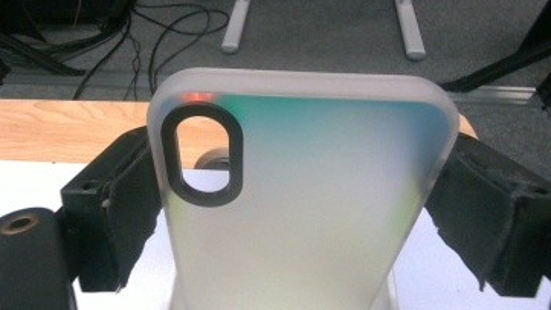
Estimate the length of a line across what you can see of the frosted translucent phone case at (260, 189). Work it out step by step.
Physical size ~ 6.7 cm
Edge pixels: (161, 189), (429, 189)
Apparent size = 429 - 161 = 268 px
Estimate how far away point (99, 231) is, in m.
0.066
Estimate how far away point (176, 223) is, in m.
0.090
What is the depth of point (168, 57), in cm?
139.9
